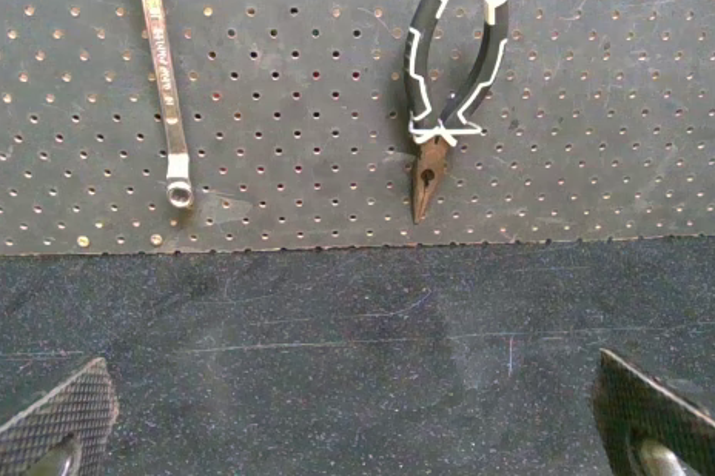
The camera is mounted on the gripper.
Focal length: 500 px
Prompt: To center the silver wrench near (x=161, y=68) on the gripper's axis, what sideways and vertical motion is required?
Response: Left by 125 mm; up by 10 mm.

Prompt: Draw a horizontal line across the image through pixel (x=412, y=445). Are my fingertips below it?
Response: No.

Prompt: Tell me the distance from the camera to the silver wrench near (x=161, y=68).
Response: About 304 mm.

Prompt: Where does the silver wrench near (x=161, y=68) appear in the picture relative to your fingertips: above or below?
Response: Above.

